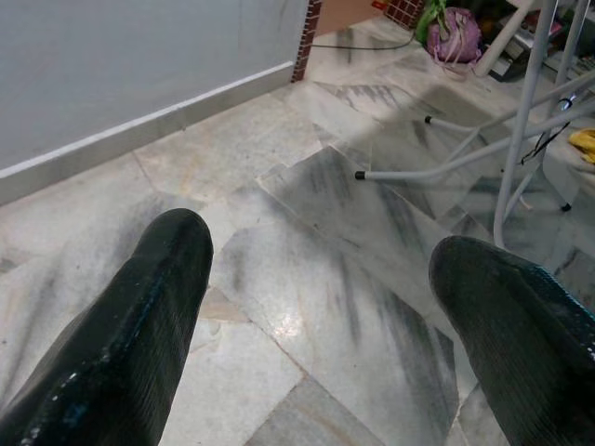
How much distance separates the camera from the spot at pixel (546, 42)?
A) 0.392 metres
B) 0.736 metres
B
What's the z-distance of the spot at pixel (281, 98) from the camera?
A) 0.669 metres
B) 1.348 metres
B
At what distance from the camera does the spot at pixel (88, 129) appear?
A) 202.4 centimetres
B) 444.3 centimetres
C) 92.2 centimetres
C
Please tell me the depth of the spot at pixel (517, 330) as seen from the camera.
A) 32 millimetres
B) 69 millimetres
B
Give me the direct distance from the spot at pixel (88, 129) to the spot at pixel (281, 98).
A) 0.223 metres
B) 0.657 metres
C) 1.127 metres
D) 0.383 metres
B
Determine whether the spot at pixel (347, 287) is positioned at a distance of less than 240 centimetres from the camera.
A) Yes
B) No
A
